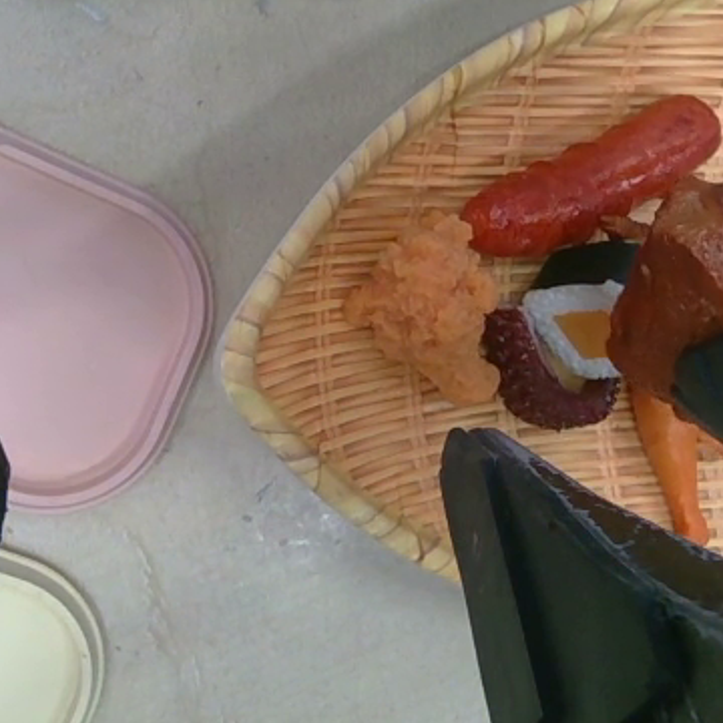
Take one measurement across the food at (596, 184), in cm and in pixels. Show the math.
Real size ≈ 2.5 cm
Opposite edges: (577, 145), (612, 215)
Apparent size = √((612 − 577)² + (215 − 145)²) = 78 px
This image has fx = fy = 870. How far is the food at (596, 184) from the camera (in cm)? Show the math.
Distance from the camera = focal length × real size ÷ apparent size = 870 × 2.5 ÷ 78 = 27.9 cm
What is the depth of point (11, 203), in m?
0.254
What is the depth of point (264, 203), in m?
0.278
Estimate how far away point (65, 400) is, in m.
0.262
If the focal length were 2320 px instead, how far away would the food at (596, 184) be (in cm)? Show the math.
Distance from the camera = focal length × real size ÷ apparent size = 2320 × 2.5 ÷ 78 = 74.4 cm
